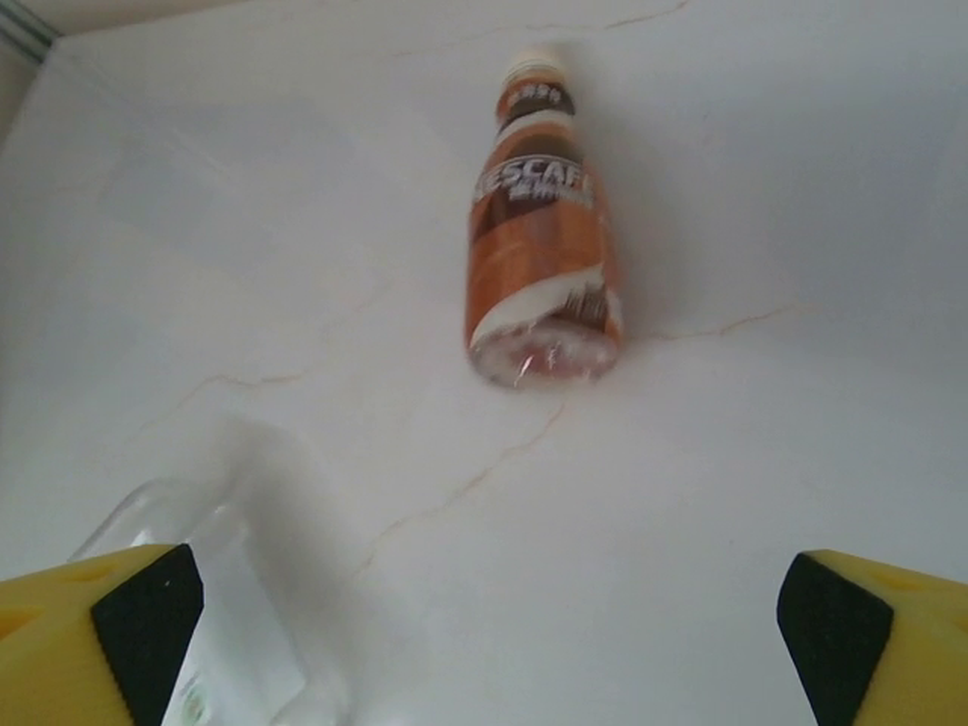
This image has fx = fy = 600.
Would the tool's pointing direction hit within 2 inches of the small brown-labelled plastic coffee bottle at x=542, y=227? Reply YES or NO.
YES
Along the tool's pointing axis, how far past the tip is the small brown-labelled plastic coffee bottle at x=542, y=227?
144 millimetres
